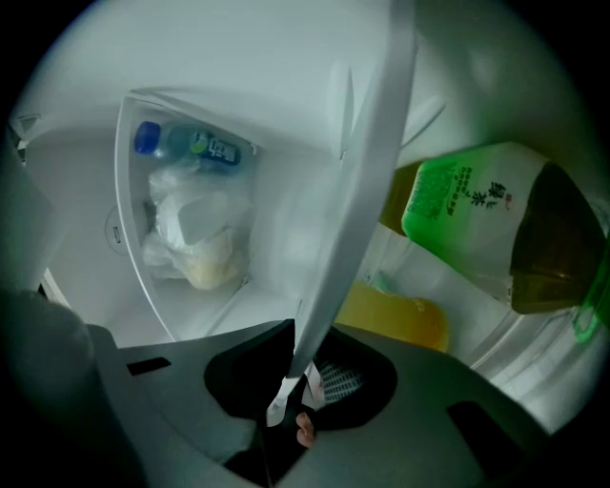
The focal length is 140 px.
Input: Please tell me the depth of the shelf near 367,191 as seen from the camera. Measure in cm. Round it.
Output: 4 cm
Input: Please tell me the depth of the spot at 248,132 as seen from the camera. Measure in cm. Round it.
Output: 20 cm
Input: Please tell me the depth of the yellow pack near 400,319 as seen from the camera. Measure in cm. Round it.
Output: 12 cm
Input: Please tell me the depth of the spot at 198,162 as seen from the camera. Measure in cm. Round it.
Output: 17 cm
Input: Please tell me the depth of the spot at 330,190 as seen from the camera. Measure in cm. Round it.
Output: 30 cm
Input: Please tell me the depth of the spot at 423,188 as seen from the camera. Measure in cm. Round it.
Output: 10 cm
